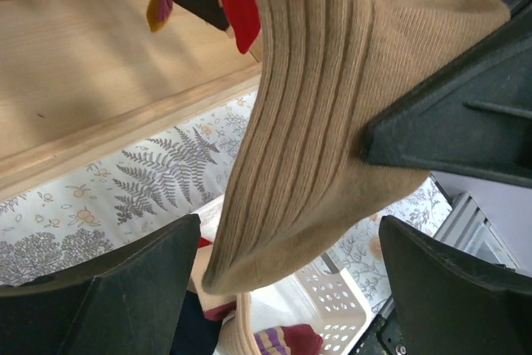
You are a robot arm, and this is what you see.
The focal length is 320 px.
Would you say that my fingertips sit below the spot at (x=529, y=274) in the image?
No.
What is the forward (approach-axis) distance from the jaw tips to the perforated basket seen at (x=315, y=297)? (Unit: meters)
Roughly 0.07 meters.
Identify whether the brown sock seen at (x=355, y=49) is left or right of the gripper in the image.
Right.
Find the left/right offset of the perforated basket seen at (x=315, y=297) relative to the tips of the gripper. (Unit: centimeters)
3 centimeters right.
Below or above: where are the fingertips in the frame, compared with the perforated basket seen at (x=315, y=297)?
Above.
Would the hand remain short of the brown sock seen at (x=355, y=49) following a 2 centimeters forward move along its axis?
No.
